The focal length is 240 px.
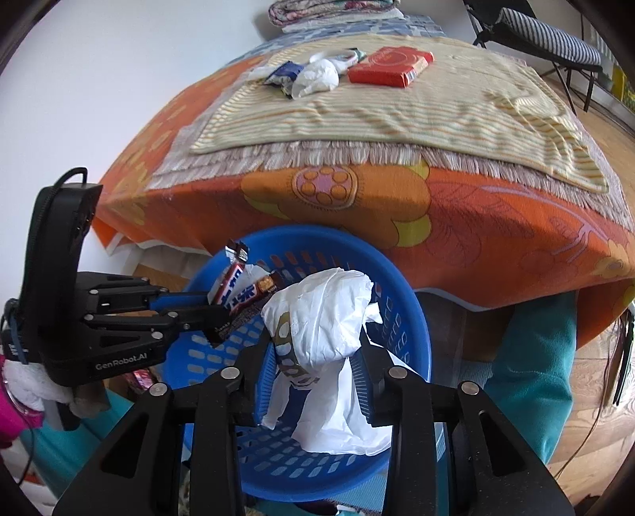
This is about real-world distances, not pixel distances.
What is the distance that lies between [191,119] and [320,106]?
1.054 feet

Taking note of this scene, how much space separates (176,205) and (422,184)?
277 millimetres

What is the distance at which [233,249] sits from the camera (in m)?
0.189

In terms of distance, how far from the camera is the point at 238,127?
260 millimetres

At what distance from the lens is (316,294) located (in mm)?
101

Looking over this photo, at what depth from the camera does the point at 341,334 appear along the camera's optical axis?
9.1 centimetres

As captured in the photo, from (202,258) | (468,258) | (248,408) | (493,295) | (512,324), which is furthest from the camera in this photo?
(202,258)

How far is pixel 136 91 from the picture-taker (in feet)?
1.768

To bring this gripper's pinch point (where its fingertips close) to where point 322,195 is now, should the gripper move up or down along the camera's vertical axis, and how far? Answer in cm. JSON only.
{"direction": "up", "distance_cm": 8.9}

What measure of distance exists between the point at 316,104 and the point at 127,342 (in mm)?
277

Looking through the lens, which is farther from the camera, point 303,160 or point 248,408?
point 303,160

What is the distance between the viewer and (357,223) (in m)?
0.196

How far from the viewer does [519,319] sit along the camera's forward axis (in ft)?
0.787

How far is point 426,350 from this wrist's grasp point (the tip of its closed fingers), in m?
0.083

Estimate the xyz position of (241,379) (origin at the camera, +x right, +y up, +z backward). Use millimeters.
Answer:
(-24, -39, -74)

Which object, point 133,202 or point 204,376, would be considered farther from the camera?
point 133,202

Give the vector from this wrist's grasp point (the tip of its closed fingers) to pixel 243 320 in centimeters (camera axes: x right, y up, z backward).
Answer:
(-5.8, -1.0, -6.0)

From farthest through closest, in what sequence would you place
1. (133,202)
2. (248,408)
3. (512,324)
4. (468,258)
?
1. (133,202)
2. (512,324)
3. (468,258)
4. (248,408)

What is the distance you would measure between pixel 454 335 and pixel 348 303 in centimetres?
36.3

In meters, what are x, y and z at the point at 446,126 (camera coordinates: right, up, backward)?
(0.120, 0.123, -0.170)

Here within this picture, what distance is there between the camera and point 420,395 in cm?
6.1

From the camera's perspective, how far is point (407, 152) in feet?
0.573

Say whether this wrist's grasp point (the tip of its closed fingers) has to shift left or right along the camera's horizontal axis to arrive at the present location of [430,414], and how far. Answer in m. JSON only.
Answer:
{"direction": "right", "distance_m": 0.031}

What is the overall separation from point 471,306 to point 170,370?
14.31 inches

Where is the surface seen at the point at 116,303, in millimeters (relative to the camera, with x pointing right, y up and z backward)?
(-151, -30, -142)

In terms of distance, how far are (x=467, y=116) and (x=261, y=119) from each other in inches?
8.94

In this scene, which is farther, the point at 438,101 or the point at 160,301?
the point at 438,101
